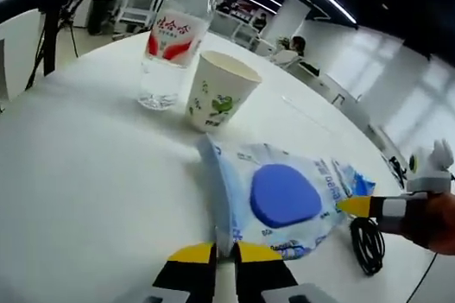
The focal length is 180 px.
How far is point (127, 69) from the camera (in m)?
0.234
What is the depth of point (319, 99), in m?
0.848
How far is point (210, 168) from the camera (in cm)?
15.3
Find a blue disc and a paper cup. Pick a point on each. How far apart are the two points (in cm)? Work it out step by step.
Blue disc: pixel (285, 200), depth: about 18.3 cm
Paper cup: pixel (224, 82), depth: about 15.9 cm
Difference in the image plane: about 13.1 cm
Depth difference = 18.3 - 15.9 = 2.4 cm
Distance = sqrt(difference in the image plane^2 + depth difference^2) = sqrt(13.1^2 + 2.4^2) = 13.3 cm
